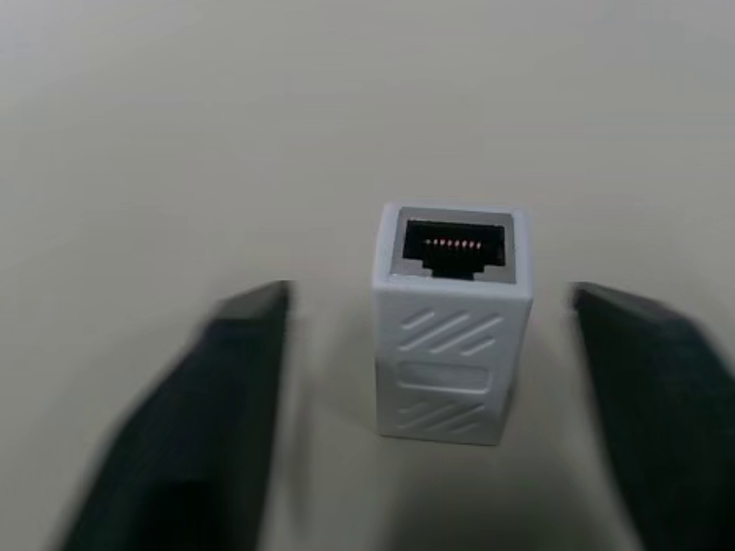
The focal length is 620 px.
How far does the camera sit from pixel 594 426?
105 mm

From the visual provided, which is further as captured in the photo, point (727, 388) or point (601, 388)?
point (601, 388)

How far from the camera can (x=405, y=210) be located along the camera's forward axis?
0.10m

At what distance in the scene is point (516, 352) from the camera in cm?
9.1

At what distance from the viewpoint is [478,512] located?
0.10 m

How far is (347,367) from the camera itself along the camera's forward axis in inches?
4.66

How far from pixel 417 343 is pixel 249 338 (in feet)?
0.08

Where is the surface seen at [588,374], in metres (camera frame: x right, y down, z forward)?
(0.036, 0.016, 0.100)

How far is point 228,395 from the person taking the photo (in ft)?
0.24

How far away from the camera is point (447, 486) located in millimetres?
101

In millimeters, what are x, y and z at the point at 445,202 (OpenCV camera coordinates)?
(19, -17, 147)

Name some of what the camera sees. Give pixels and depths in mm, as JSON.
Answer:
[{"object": "white coupler", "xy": [450, 321], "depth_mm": 89}]

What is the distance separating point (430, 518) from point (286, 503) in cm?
2.4

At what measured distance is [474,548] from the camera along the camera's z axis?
0.09 meters

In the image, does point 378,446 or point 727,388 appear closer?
point 727,388
